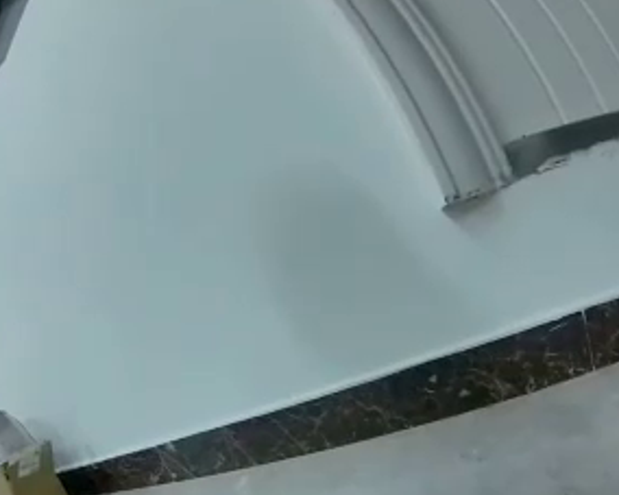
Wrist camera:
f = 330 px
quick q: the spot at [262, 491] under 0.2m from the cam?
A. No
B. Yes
A. No
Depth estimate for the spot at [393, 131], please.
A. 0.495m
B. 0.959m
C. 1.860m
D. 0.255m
A. 0.495m
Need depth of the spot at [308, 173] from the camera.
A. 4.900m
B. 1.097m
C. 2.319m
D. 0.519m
D. 0.519m
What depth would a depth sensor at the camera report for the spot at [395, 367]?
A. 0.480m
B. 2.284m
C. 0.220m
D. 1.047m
A. 0.480m
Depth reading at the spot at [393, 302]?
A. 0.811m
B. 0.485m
B. 0.485m
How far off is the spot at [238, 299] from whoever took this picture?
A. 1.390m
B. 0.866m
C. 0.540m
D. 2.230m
C. 0.540m
